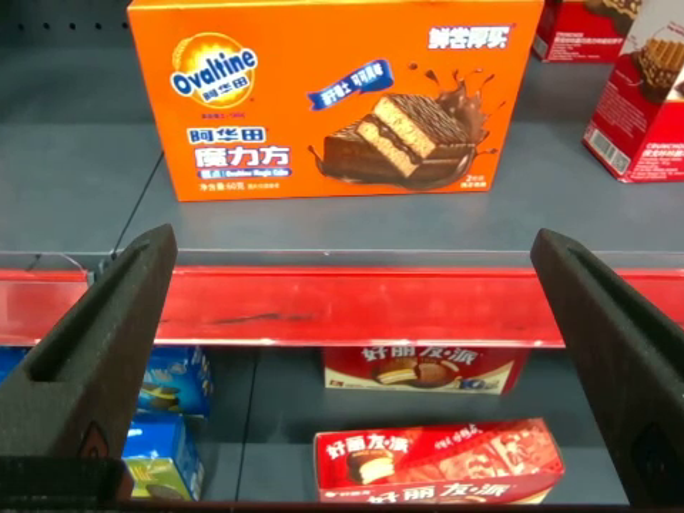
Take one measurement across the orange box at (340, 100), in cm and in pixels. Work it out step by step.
Real size ~ 17.6 cm
Opposite edges: (151, 100), (515, 100)
Size in the image = 515 - 151 = 364 px
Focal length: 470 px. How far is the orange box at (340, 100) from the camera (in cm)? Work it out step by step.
Distance from the camera = focal length * real size / size in the image = 470 * 17.6 / 364 = 22.7 cm
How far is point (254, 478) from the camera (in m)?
0.556
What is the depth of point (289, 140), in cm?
23.8
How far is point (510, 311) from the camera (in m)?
0.236
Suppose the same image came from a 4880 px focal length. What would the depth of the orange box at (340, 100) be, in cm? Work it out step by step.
Distance from the camera = focal length * real size / size in the image = 4880 * 17.6 / 364 = 236.0 cm
